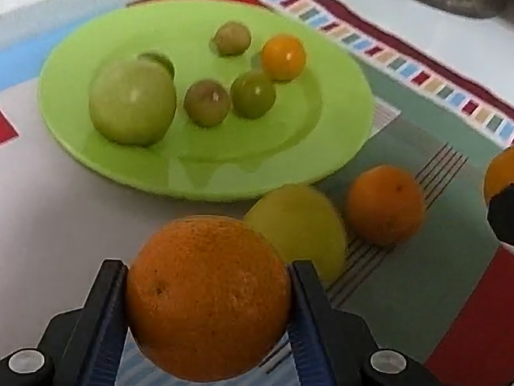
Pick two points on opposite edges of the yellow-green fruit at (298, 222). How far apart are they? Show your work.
Real size ~ 4.7 cm
Edges: (268, 193), (344, 267)
Apparent size = sqrt((344 - 268)**2 + (267 - 193)**2) = 106 px
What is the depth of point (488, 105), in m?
0.351
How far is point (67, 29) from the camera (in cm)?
35.9
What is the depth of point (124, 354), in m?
0.188
